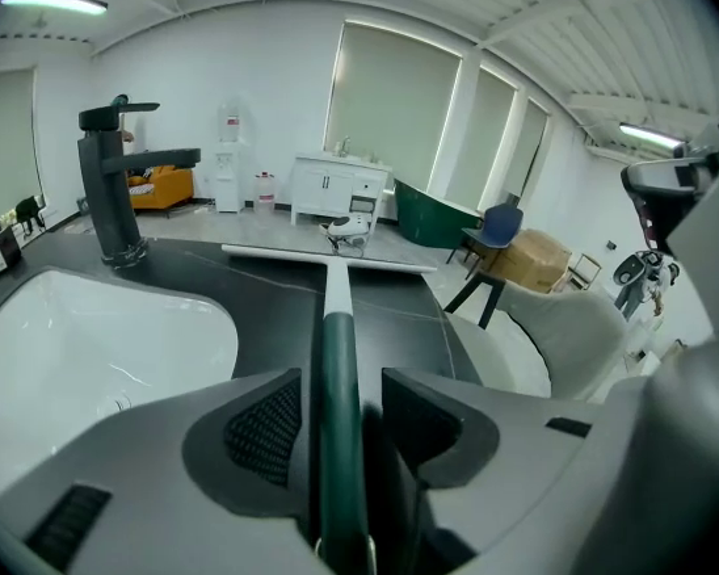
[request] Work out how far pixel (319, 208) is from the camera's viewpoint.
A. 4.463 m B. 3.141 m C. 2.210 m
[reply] C
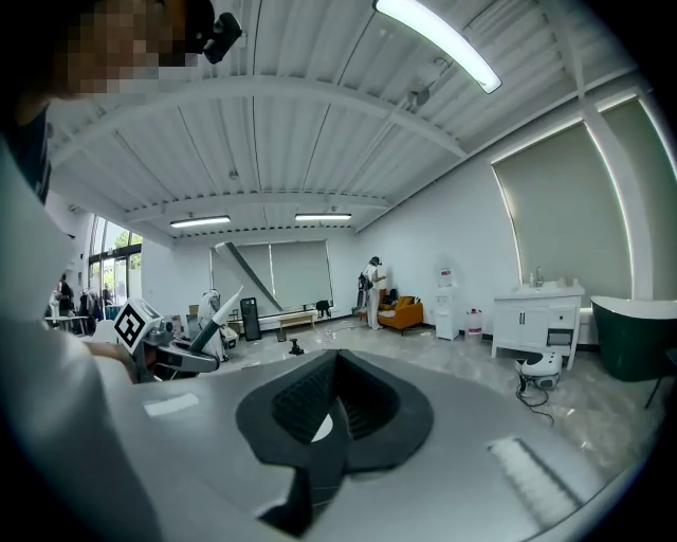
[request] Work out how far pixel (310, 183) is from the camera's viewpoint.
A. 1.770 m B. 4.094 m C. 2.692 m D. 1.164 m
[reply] C
